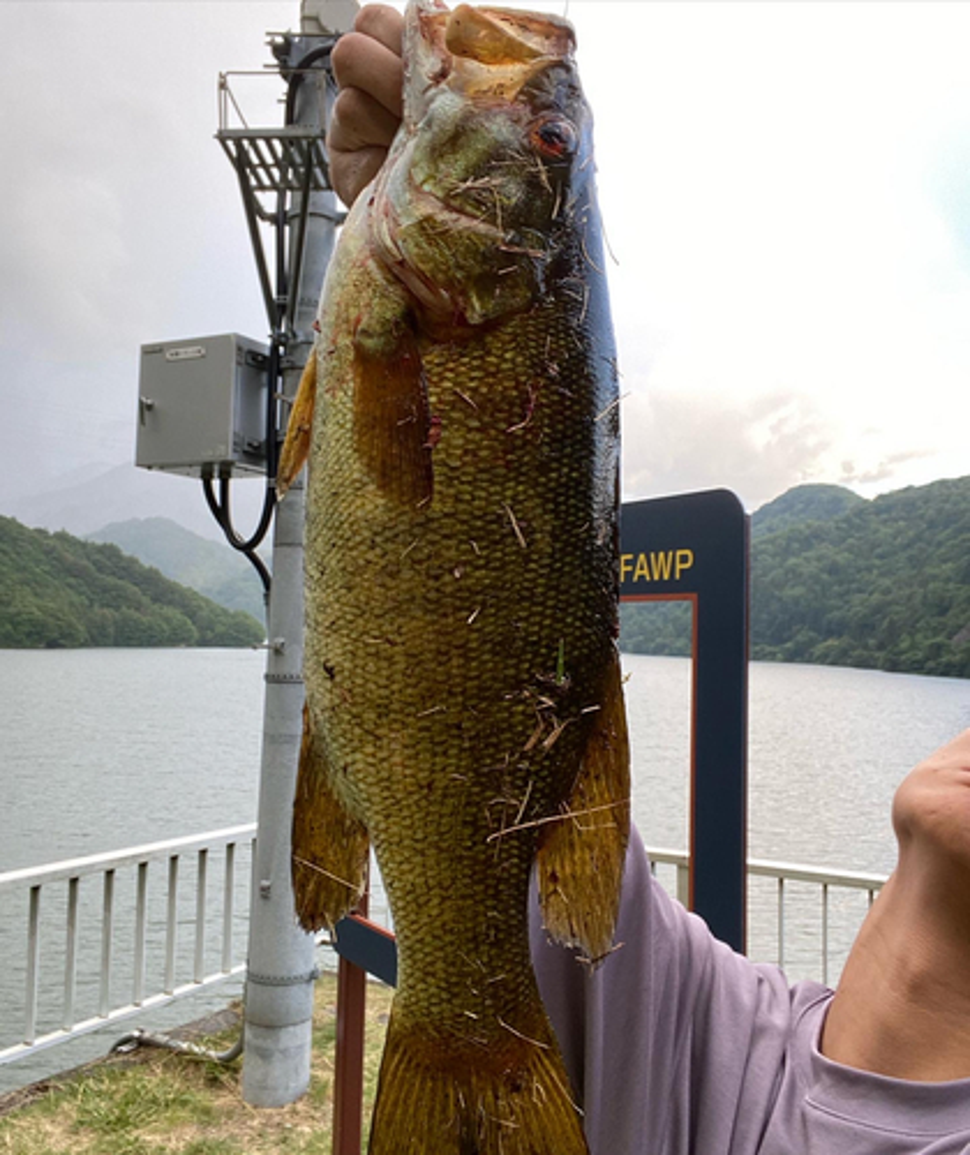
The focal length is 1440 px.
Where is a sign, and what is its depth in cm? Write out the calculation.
Location: (721, 675)
Opposite edges: (684, 495), (735, 948)
Size in pixels = √((735 − 684)² + (948 − 495)²) = 456 px
Actual size ≈ 104.1 cm
Distance from the camera = focal length × actual size / size in pixels = 1440 × 104.1 / 456 = 328.7 cm
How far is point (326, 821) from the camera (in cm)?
243.2
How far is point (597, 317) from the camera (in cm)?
244.3
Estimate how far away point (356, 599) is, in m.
2.371
